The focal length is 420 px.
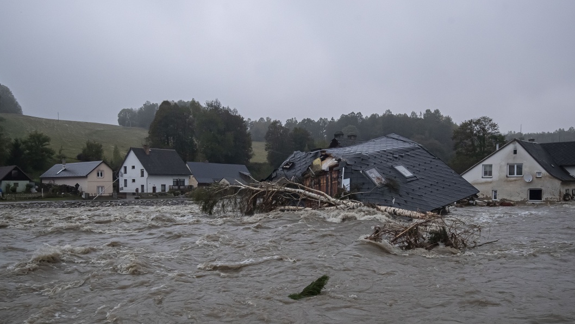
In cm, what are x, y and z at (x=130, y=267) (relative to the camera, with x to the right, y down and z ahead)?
(-274, 183, 726)

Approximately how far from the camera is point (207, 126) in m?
66.9

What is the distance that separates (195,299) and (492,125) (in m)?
48.1

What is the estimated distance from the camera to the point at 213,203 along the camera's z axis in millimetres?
18545

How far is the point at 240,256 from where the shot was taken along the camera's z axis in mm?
8486

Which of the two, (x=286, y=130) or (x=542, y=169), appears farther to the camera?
(x=286, y=130)

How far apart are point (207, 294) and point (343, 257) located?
3244 mm

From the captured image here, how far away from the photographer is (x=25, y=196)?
118 feet

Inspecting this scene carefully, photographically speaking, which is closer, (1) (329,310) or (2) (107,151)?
(1) (329,310)

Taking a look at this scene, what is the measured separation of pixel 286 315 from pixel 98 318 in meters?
2.18

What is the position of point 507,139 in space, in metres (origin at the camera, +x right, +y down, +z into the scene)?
(32.70, -3.36, 64.20)

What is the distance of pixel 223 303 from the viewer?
5.40 metres

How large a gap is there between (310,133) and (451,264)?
200ft

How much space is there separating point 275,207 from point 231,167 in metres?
40.0

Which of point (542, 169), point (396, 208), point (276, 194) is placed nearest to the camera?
point (396, 208)

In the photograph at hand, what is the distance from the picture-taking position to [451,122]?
7568cm

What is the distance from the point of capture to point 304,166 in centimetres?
1908

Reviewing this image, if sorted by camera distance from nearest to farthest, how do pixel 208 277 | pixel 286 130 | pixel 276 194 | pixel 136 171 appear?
1. pixel 208 277
2. pixel 276 194
3. pixel 136 171
4. pixel 286 130

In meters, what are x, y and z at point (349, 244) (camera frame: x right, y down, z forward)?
(1.39, 1.86, 9.62)

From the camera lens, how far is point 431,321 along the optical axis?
4.71m

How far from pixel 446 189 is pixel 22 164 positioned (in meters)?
53.2

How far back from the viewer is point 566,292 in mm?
5938
